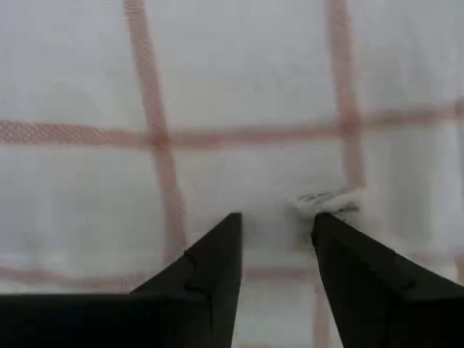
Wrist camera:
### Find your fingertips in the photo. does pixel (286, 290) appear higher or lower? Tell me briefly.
Pixel (286, 290) is lower in the photo.

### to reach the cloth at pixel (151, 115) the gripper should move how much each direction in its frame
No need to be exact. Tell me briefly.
Estimate: 4 cm left, 4 cm up and 1 cm forward.

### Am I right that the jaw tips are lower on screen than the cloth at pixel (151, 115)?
Yes.

